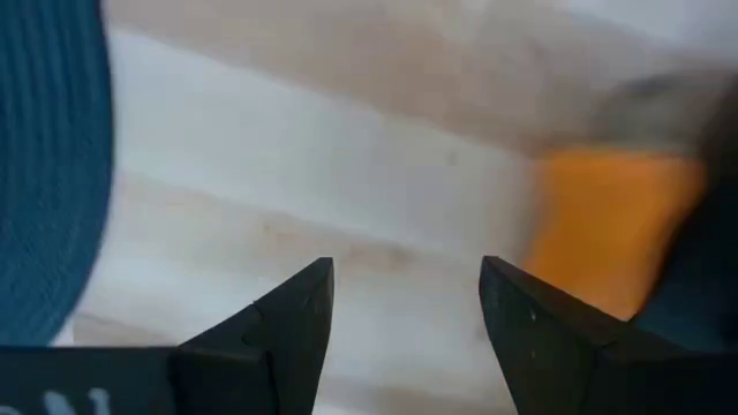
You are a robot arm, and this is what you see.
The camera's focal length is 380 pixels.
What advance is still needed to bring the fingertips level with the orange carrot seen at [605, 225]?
2.0 cm
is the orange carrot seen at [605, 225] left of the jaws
no
